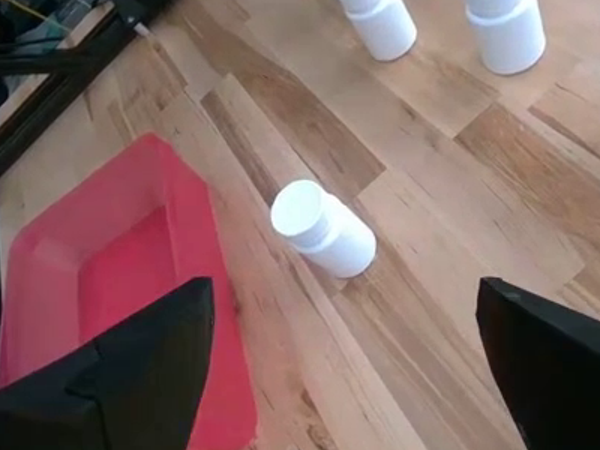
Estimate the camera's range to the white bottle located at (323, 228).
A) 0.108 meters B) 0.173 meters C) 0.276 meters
C) 0.276 meters
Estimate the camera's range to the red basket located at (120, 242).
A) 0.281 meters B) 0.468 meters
B) 0.468 meters
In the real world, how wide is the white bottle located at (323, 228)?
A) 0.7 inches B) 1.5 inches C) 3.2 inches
B) 1.5 inches
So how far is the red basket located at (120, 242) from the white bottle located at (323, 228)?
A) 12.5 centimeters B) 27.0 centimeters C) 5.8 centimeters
B) 27.0 centimeters
